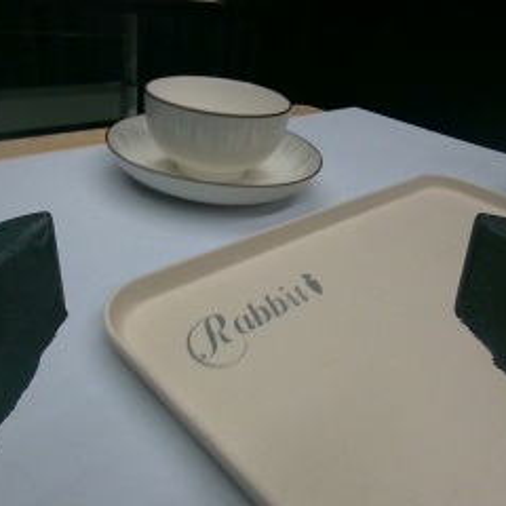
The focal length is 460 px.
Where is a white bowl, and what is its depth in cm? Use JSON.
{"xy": [216, 117], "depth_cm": 31.2}
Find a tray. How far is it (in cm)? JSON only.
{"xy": [294, 336], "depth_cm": 23.2}
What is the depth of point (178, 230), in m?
0.314
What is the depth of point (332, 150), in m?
0.519
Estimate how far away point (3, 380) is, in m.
0.073
